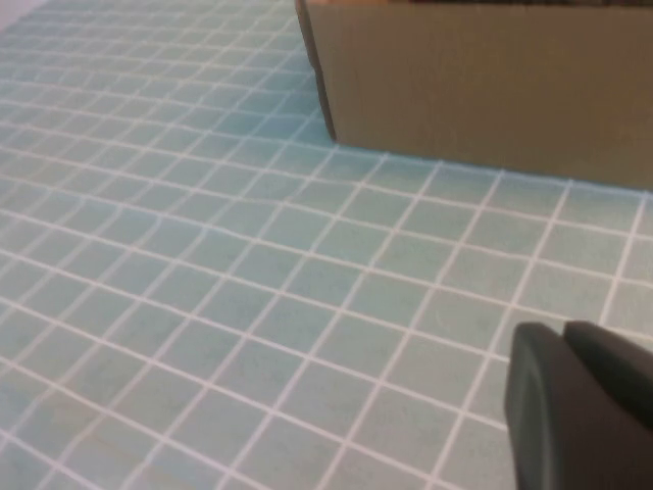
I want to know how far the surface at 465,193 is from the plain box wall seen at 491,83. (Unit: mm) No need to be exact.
Roughly 84 millimeters.
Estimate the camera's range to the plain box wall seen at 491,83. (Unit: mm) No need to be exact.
Roughly 408 millimeters.
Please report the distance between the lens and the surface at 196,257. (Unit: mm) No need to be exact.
Roughly 470 millimeters.
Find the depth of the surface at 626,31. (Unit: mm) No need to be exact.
Roughly 343 millimeters.
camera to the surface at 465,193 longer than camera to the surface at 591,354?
Yes.
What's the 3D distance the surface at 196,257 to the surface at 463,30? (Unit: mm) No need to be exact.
Roughly 246 millimeters.
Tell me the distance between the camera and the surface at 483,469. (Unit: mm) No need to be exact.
Roughly 303 millimeters.
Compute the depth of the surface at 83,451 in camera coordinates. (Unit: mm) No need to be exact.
Roughly 358 millimeters.
